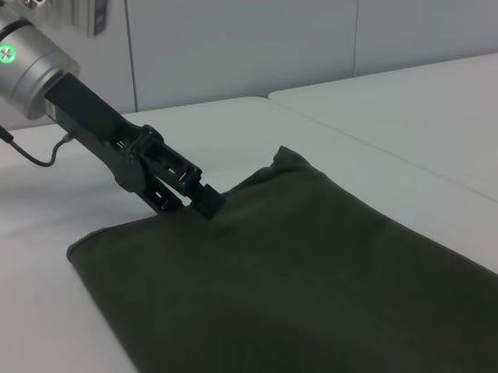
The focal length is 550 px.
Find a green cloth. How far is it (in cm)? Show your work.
Pixel: (301, 280)
Edges: (70, 260), (469, 260)
Span in pixels = 469 - 70 = 399 px
Real span: about 28.6 cm
Depth = focal length * real span / span in pixels = 550 * 28.6 / 399 = 39.4 cm
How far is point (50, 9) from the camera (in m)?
0.48
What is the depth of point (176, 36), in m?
0.78
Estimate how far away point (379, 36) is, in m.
0.93
